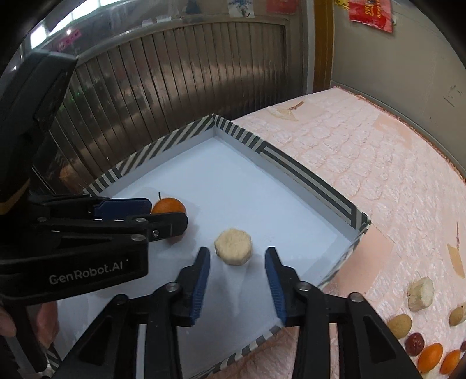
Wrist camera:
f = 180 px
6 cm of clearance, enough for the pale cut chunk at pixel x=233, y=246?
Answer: yes
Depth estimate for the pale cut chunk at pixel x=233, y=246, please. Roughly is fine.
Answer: 13 cm
